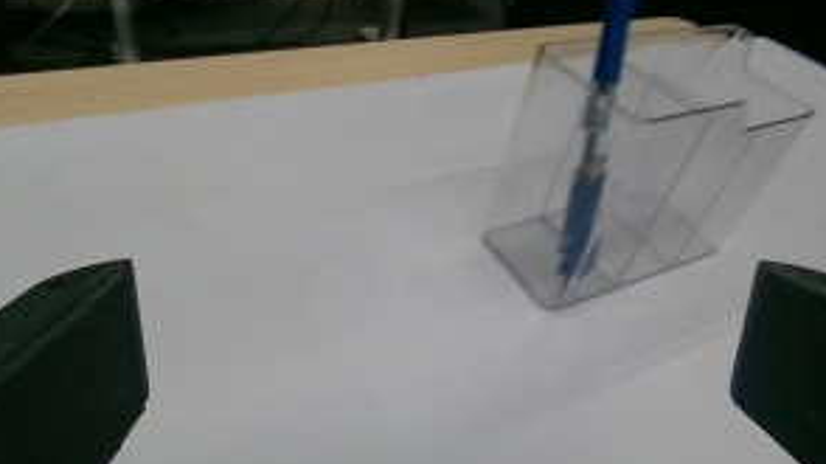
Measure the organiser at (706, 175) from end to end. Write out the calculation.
Physical size ≈ 15.7 cm
Edge pixels: (529, 290), (713, 28)
Size in the image = √((713 - 529)² + (290 - 28)²) = 320 px
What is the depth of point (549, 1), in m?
1.367
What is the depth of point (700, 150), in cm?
24.7
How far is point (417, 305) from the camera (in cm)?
27.5
